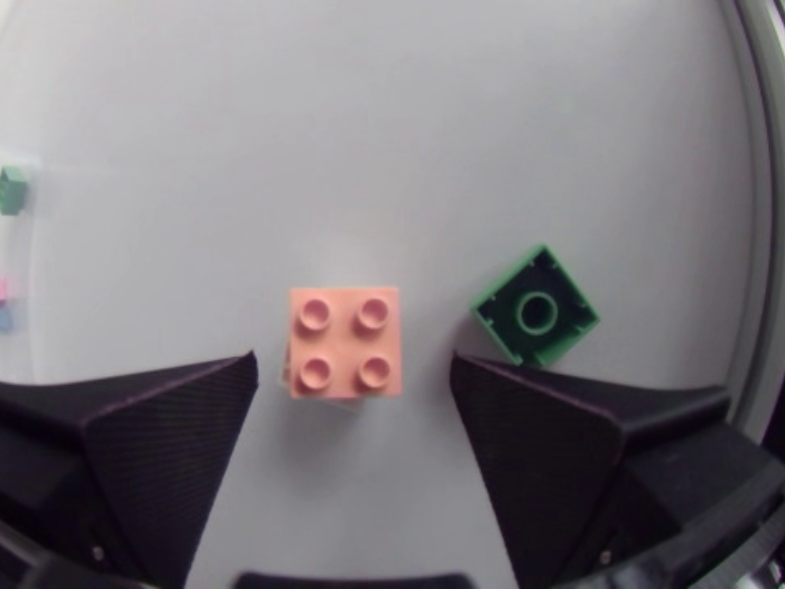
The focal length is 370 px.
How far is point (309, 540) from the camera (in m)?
0.150
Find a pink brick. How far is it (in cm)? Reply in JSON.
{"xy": [342, 341], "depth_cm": 10.1}
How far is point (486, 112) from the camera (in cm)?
12.7
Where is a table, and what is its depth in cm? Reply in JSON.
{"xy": [334, 133], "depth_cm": 14.4}
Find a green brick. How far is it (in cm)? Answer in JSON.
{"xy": [537, 314], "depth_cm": 10.8}
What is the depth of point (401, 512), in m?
0.137
